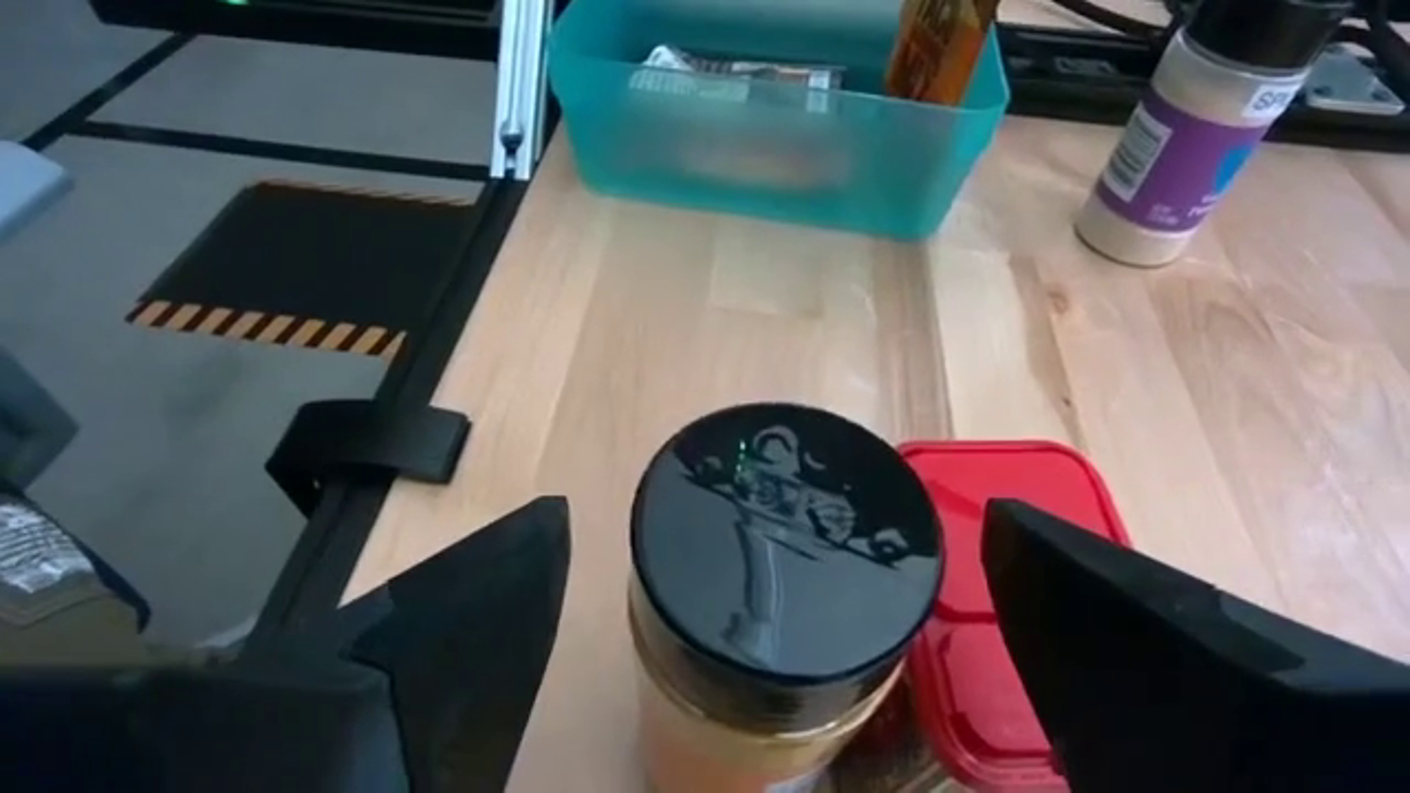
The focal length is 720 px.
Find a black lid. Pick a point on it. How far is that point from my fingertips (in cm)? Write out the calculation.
Where the fingertips would meet: at (779, 521), depth ≈ 10.9 cm
Black lid: at (785, 525), depth ≈ 10.0 cm
Ahead = object depth - fingertip depth = 10.0 - 10.9 = -0.9 cm
Right of the fingertips ≈ 0.0 cm
Down from the fingertips ≈ -0.1 cm
Distance = √(ahead² + right² + down²) = √((-0.9)² + 0.0² + (-0.1)²) = 0.9 cm
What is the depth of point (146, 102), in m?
1.880
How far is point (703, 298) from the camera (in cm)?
29.0
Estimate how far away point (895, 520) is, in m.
0.101
